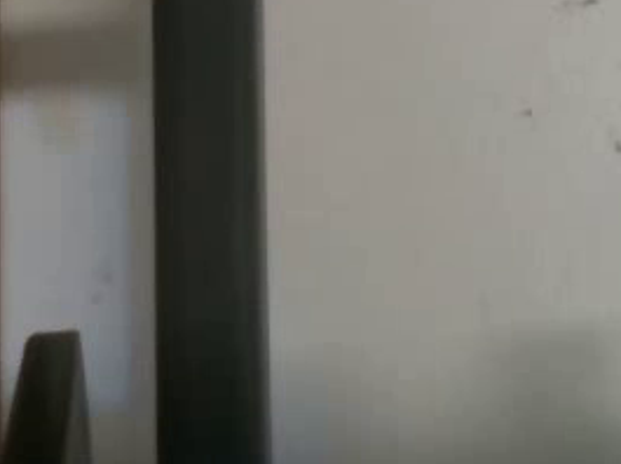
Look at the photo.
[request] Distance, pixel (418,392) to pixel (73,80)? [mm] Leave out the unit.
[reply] 86
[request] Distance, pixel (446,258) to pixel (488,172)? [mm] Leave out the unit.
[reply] 17
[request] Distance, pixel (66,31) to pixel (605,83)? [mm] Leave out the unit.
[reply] 99
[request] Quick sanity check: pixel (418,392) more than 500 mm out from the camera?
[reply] no
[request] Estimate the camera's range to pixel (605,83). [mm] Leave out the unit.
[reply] 257
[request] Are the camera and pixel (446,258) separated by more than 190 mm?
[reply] yes
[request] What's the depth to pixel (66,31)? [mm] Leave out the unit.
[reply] 266
